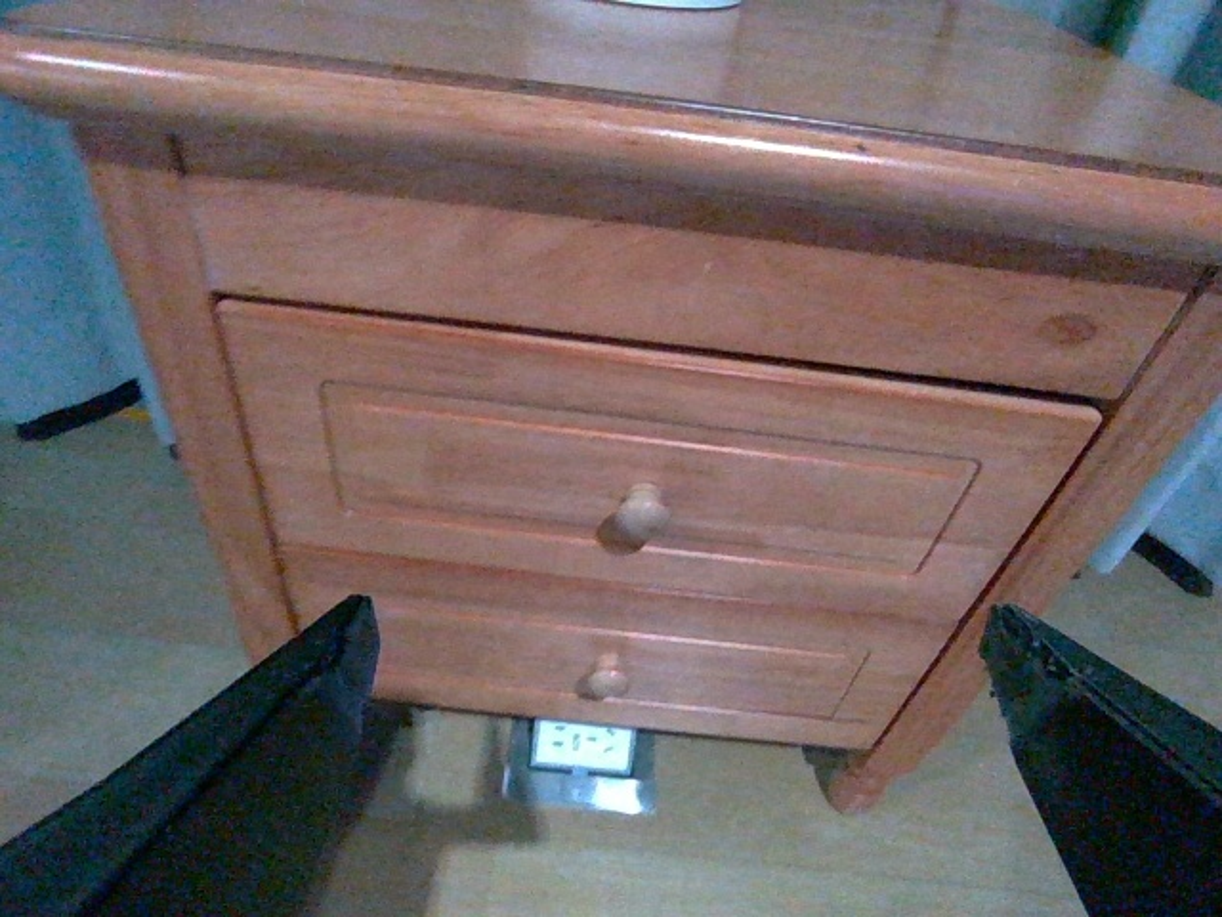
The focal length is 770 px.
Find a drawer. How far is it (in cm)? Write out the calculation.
Location: (409, 438)
Edges: (247, 420), (1031, 516)
Apparent span = √((1031 − 247)² + (516 − 420)²) = 790 px
True span ≈ 36.4 cm
Distance = focal length × true span / apparent span = 770 × 36.4 / 790 = 35.5 cm
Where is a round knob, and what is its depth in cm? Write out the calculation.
Location: (642, 514)
Edges: (621, 505), (660, 532)
Apparent span = √((660 − 621)² + (532 − 505)²) = 47 px
True span ≈ 2.2 cm
Distance = focal length × true span / apparent span = 770 × 2.2 / 47 = 36.0 cm
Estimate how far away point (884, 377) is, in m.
0.315
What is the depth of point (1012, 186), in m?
0.247
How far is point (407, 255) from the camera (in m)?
0.285
